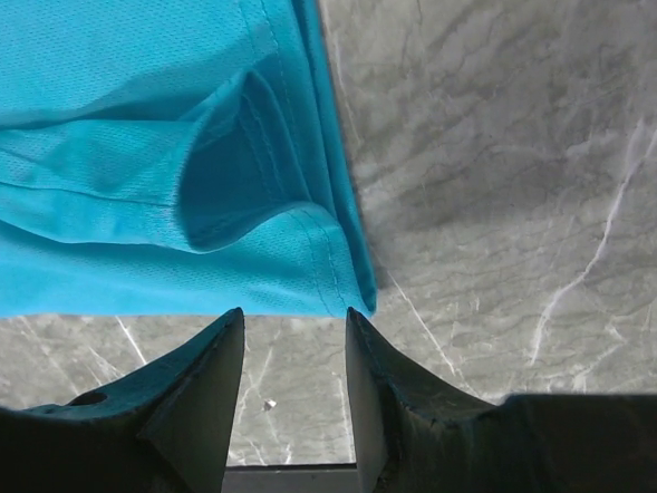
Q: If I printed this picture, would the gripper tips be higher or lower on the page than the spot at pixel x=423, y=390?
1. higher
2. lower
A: 1. higher
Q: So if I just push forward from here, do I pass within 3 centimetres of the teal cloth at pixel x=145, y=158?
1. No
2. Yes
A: 1. No
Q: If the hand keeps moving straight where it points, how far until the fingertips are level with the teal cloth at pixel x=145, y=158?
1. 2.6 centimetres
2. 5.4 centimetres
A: 1. 2.6 centimetres
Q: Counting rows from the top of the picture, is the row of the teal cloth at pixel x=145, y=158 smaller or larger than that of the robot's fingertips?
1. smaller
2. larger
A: 1. smaller
